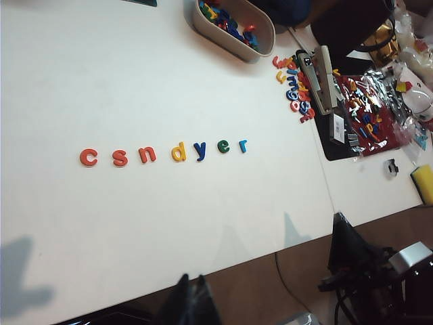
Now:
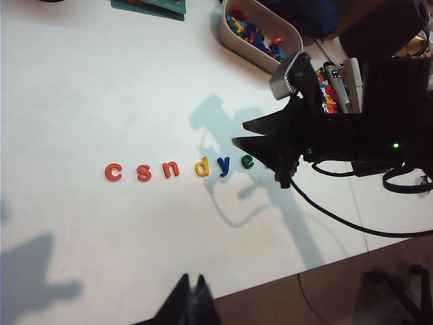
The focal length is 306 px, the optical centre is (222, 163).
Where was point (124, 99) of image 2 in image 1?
[98, 85]
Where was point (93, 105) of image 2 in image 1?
[65, 90]
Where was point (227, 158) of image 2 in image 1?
[203, 143]
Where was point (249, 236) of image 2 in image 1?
[227, 219]
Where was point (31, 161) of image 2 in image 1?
[3, 147]
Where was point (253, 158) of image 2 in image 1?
[229, 144]
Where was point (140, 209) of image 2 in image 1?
[117, 194]
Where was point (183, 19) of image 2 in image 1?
[155, 4]
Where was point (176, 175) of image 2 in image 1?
[152, 160]
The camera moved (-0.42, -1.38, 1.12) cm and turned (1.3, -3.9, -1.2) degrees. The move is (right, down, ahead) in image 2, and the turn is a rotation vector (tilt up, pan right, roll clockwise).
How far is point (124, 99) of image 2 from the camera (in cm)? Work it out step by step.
In image 1: (98, 85)
Lens distortion: small
With the camera's turn undone = (98, 85) rotated by (-1.3, 3.9, 1.2) degrees = (124, 92)
Shift in y = 92 - 99 = -7 px, too small to triangulate
Estimated depth ≈ 47.0 cm
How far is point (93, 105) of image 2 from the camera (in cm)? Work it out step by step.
In image 1: (65, 90)
Lens distortion: small
With the camera's turn undone = (65, 90) rotated by (-1.3, 3.9, 1.2) degrees = (93, 97)
Shift in y = 97 - 105 = -8 px, too small to triangulate
Estimated depth ≈ 44.5 cm
